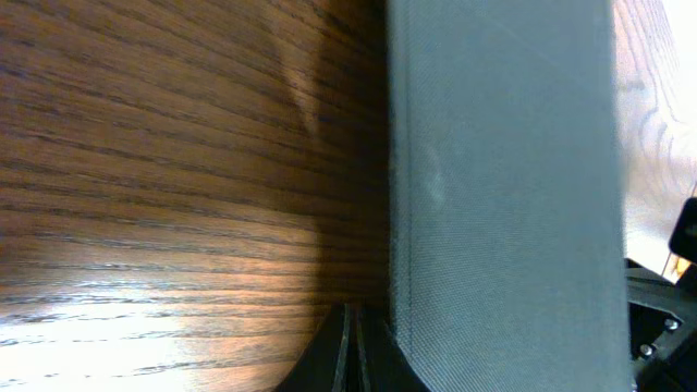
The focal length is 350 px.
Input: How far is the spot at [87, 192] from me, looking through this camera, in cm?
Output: 8.3
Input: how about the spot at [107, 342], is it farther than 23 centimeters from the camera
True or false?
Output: False.
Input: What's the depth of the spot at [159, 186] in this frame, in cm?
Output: 9.2
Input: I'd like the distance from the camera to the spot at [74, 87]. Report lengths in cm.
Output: 7.7
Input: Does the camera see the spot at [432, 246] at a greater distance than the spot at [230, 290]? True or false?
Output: True.
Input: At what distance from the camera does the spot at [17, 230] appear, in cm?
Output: 7.7
